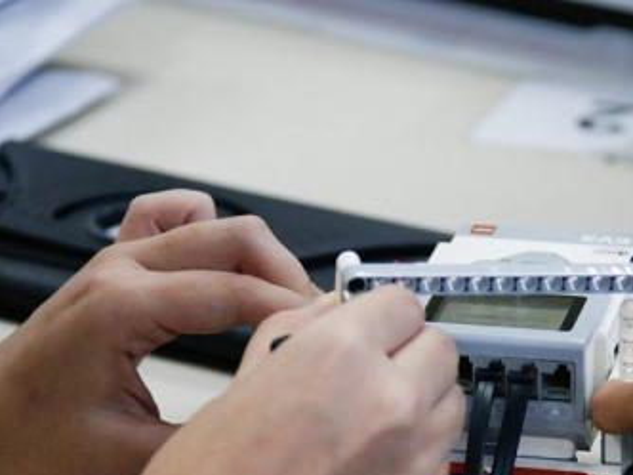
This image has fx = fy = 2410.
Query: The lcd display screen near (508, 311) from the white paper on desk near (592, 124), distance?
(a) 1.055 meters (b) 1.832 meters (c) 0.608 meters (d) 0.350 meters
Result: d
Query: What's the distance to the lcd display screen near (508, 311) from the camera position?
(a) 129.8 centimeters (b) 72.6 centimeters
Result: b
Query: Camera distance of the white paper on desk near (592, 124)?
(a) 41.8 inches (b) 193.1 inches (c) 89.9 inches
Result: a
